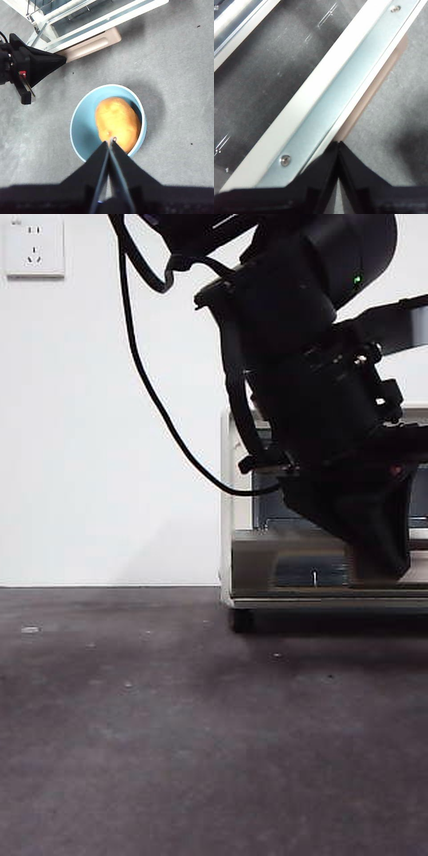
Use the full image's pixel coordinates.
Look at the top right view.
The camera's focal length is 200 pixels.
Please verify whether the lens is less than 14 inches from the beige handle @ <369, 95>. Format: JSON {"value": true}
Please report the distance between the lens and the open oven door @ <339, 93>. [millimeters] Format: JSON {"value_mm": 113}
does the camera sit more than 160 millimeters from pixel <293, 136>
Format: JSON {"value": false}
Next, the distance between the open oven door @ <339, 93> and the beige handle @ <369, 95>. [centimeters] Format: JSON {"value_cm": 3.9}
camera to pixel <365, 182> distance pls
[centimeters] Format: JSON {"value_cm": 7.9}
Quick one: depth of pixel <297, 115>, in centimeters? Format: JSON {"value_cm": 11.4}
